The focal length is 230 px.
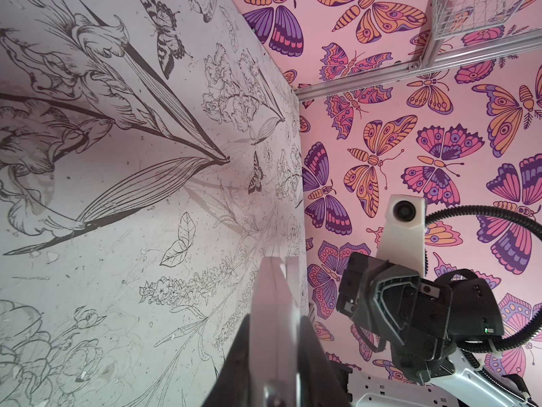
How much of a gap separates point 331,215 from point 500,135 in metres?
0.517

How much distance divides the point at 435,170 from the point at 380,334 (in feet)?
2.198

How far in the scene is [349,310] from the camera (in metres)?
0.254

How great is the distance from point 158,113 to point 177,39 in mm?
105

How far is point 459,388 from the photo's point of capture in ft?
1.038

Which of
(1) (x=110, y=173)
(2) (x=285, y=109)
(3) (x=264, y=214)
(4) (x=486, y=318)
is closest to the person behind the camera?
(1) (x=110, y=173)

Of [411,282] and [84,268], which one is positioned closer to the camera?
[84,268]

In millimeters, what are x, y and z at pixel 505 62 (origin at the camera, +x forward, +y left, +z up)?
(618, -656, 367)

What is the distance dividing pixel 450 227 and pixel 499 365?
1.215 ft

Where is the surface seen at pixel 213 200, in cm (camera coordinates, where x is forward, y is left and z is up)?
(33.9, 8.5, 0.4)

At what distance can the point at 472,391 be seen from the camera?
318 mm

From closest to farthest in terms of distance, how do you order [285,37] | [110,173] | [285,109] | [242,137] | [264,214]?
1. [110,173]
2. [242,137]
3. [264,214]
4. [285,37]
5. [285,109]

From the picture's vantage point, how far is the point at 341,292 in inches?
10.67

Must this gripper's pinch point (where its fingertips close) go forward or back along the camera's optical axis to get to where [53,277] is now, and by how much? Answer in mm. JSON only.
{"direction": "forward", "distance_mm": 73}

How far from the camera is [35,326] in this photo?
0.158m

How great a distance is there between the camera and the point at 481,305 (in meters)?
0.248

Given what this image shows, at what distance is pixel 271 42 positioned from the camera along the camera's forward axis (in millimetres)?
581

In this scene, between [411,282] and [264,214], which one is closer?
[411,282]

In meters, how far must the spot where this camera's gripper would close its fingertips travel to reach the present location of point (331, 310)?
0.823

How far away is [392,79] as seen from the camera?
73.0 cm

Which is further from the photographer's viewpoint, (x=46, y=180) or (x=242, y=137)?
(x=242, y=137)

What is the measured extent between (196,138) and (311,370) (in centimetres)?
29.9

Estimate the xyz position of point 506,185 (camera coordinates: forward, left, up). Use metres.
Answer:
(0.622, -0.657, 0.049)

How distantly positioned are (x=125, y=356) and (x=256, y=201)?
0.305 metres

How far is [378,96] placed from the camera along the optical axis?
2.476 feet

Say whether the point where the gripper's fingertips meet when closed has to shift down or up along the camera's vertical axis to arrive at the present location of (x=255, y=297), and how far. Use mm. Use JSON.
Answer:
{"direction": "up", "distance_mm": 22}

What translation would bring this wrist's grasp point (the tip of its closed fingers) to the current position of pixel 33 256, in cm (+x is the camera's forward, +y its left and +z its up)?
(6.3, 16.2, 1.6)
